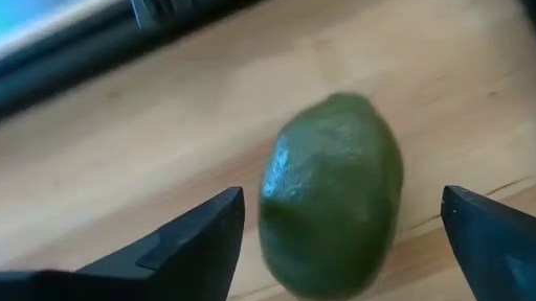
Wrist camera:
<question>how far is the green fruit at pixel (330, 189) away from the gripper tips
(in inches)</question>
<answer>0.4 in</answer>
